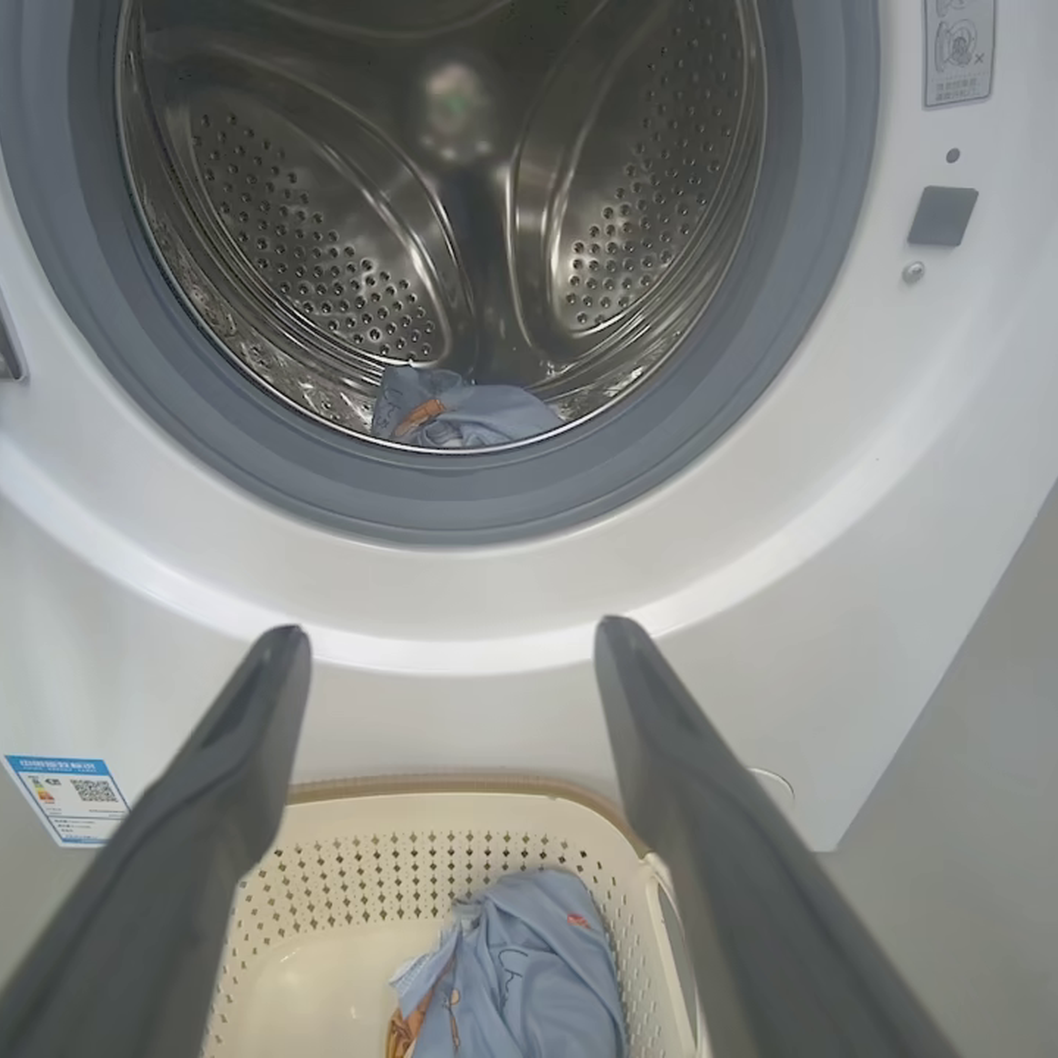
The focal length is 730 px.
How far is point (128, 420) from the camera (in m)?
0.338
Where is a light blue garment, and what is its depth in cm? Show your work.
Position in the image: (522, 957)
Endpoints: (404, 964), (613, 964)
Apparent size = 613 − 404 = 209 px
Real size ≈ 12.0 cm
Distance from the camera = focal length × real size / apparent size = 730 × 12.0 / 209 = 41.9 cm
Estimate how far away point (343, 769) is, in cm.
46.1
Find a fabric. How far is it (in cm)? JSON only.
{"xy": [463, 420], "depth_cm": 47.0}
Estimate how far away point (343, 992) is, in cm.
47.3
